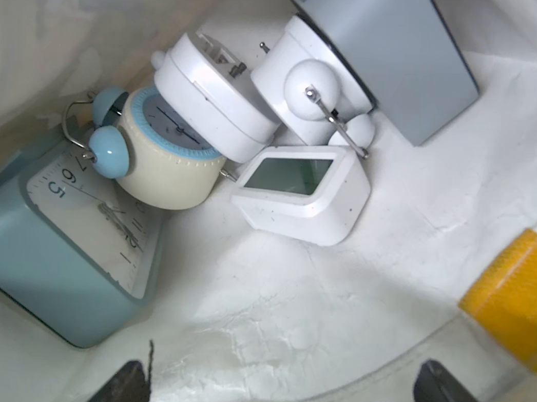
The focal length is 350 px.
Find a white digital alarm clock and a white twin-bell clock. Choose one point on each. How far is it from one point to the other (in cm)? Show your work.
White digital alarm clock: at (300, 199), depth ≈ 19.8 cm
White twin-bell clock: at (306, 96), depth ≈ 20.0 cm
Gap in the image plane ≈ 5.6 cm
Depth gap = 20.0 - 19.8 = 0.2 cm
Distance = √(gap in the image plane² + depth gap²) = √(5.6² + 0.2²) = 5.6 cm
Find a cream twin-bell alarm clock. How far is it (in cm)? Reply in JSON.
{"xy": [163, 167], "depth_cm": 23.5}
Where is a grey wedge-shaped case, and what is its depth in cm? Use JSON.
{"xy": [382, 43], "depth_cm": 15.9}
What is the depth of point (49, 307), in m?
0.18
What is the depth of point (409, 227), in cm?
18.5
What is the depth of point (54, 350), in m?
0.18
